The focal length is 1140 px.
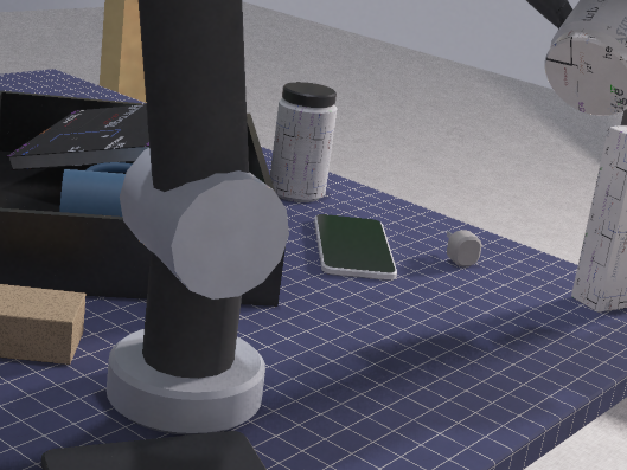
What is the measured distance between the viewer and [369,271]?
1142mm

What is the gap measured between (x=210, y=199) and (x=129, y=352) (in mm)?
161

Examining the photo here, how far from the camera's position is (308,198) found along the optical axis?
1.332 metres

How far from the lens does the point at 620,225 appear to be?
3.623 ft

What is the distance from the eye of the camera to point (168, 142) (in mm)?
769

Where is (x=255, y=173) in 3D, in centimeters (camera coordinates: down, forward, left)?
(-6.7, 123.7, 6.3)

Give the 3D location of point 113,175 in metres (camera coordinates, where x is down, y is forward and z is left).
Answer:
(-0.056, 1.084, 0.190)

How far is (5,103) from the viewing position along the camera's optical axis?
134.4cm

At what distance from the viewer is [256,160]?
123.5cm

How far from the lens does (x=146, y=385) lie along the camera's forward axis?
2.678 feet

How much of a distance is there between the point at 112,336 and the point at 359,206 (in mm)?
469

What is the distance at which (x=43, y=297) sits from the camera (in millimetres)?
923

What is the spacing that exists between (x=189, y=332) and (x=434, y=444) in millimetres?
203

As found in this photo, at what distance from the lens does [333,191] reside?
139.3 cm

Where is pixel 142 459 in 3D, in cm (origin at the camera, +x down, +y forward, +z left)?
(15.2, 77.3, 11.5)
